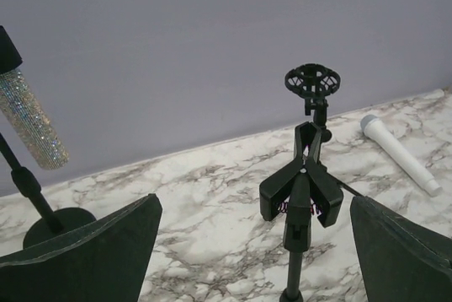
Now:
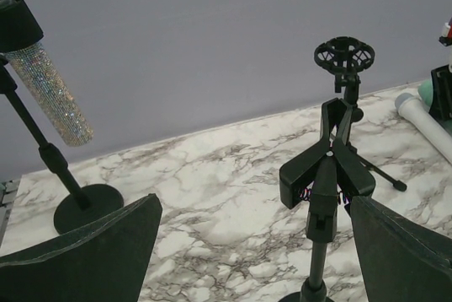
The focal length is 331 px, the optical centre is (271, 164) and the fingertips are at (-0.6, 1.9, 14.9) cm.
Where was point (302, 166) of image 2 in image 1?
[280, 181]
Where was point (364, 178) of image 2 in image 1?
[334, 192]
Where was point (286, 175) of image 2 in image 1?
[265, 190]
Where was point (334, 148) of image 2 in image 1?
[307, 166]
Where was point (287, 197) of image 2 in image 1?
[266, 210]
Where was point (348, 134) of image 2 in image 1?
[318, 154]
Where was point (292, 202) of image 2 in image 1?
[271, 215]
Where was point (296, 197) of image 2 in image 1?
[275, 210]
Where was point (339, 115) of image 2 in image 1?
[310, 137]
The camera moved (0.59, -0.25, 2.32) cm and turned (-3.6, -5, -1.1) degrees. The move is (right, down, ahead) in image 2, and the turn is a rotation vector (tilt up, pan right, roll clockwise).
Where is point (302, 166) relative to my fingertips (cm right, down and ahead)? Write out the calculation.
Same point in image 1: (280, 181)
Lens distortion: small
Corrected for the turn = (280, 181) rotated by (3.6, 5, 1.1) degrees = (309, 161)
Disparity in x = 309 - 302 = 7 px, too small to triangulate
Depth by eye ≈ 18.1 cm
Right of the camera = (x - centre x) * depth / focal length = (302 - 271) * 18.1 / 331 = 1.7 cm
Down from the camera = (y - centre y) * depth / focal length = (166 - 164) * 18.1 / 331 = 0.1 cm
Offset = (right, down, depth) - fingertips = (1.7, 0.1, 18.1) - (-0.6, 1.9, 14.9) = (2.3, -1.8, 3.2) cm
If I closed now, would that point be between the fingertips? no
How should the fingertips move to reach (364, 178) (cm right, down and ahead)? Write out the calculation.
Same point in image 1: (334, 192)
Lens distortion: small
Corrected for the turn = (334, 192) rotated by (3.6, 5, 1.1) degrees = (364, 173)
Disparity in y = 173 - 178 = -5 px, too small to triangulate
Depth by eye ≈ 17.4 cm
Right of the camera = (x - centre x) * depth / focal length = (364 - 271) * 17.4 / 331 = 4.9 cm
Down from the camera = (y - centre y) * depth / focal length = (178 - 164) * 17.4 / 331 = 0.7 cm
Offset = (right, down, depth) - fingertips = (4.9, 0.7, 17.4) - (-0.6, 1.9, 14.9) = (5.5, -1.2, 2.5) cm
If I closed now, would that point be between the fingertips? no
